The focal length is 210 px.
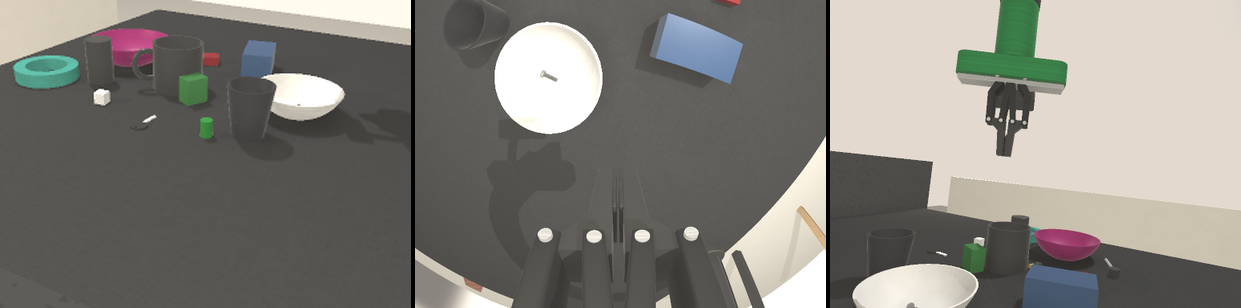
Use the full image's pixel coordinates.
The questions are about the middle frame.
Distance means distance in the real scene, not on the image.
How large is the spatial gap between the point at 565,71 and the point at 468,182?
317 mm

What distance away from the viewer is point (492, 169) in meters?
0.352

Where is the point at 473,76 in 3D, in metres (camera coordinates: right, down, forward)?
(-0.234, -0.123, 0.268)

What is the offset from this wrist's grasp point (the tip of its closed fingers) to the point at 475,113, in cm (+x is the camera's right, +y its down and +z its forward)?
(-24.4, -8.4, 19.6)

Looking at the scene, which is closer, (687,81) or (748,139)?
(687,81)

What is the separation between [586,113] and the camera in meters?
0.265

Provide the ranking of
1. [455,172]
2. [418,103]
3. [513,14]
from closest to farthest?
1. [513,14]
2. [418,103]
3. [455,172]

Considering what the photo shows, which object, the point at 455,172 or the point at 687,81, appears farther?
the point at 455,172

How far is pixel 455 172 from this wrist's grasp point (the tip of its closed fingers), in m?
0.434

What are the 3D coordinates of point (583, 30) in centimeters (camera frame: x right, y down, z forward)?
(-4.8, -16.5, 24.7)

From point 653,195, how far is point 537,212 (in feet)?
0.772

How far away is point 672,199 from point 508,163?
31.1 cm

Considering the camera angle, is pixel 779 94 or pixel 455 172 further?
pixel 455 172

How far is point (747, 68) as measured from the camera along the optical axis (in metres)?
0.269

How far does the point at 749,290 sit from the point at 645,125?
6.807ft

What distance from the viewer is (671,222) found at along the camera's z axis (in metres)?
0.419

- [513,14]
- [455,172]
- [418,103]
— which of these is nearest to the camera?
[513,14]

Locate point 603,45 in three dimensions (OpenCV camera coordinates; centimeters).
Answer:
(-2.4, -14.5, 25.9)

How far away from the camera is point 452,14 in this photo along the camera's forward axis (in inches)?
6.41

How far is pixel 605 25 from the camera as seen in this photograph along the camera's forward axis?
245 mm

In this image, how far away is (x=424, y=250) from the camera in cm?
55.0

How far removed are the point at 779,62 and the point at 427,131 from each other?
66.9 centimetres

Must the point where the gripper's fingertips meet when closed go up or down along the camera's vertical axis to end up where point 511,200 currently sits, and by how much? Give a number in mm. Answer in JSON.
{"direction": "down", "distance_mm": 81}

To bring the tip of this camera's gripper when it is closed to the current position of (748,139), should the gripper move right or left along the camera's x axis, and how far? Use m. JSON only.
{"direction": "right", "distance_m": 0.227}

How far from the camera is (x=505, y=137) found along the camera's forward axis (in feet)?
1.054

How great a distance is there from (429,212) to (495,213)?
10.83 inches

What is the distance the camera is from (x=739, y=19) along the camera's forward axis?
0.233 m
